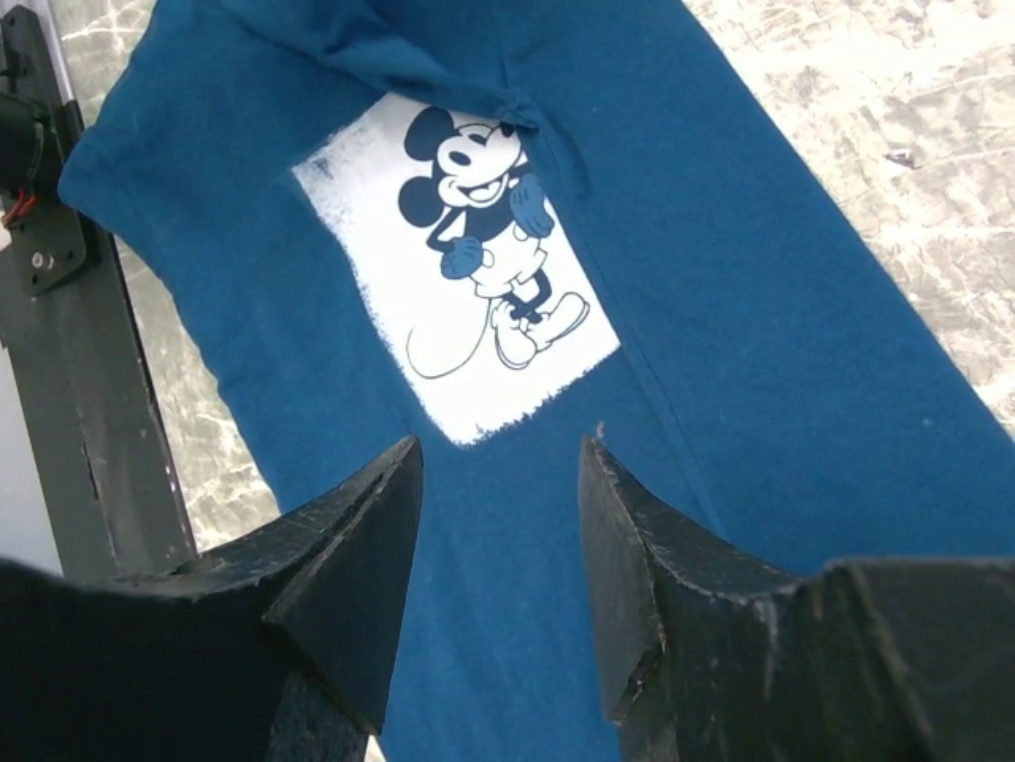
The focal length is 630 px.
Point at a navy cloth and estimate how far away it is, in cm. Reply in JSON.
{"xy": [646, 281], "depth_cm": 27.4}
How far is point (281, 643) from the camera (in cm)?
6.6
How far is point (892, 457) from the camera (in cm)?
23.6
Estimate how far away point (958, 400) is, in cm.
23.0
